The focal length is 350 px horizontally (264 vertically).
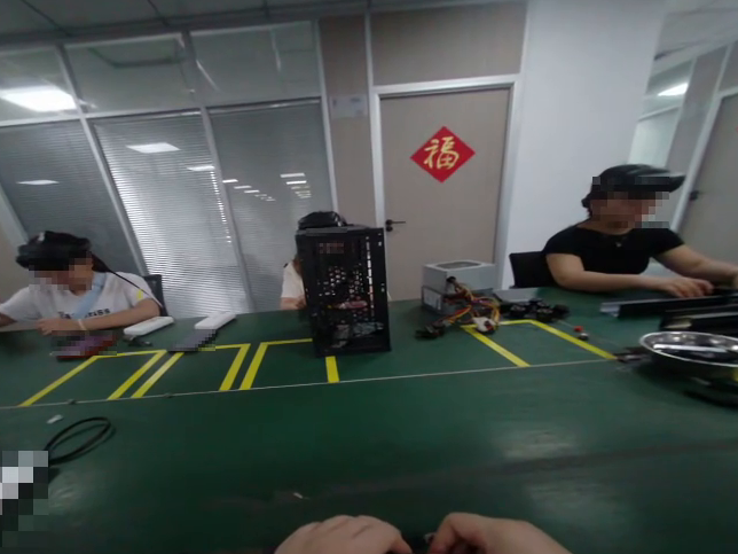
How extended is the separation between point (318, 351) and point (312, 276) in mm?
231

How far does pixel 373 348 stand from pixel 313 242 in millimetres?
334

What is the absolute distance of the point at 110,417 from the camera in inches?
19.99

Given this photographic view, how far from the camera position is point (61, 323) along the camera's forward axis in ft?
3.344

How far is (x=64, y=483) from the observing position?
0.376 metres

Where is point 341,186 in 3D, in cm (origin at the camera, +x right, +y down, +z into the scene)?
(-21.5, -86.0, 277.5)

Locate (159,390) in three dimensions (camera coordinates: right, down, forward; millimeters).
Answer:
(-417, 297, 623)

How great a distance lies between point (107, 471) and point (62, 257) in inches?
44.76

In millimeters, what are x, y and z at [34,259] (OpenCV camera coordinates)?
(-1138, -90, 1096)

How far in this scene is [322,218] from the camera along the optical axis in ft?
4.411

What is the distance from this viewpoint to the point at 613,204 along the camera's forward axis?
1422 millimetres

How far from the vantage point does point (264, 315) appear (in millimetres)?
1197

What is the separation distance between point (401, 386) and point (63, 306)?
1.368m

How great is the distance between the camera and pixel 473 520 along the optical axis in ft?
0.862

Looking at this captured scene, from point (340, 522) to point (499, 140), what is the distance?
3.199 meters

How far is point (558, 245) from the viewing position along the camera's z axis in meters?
1.453

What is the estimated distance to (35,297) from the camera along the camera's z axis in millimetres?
1184
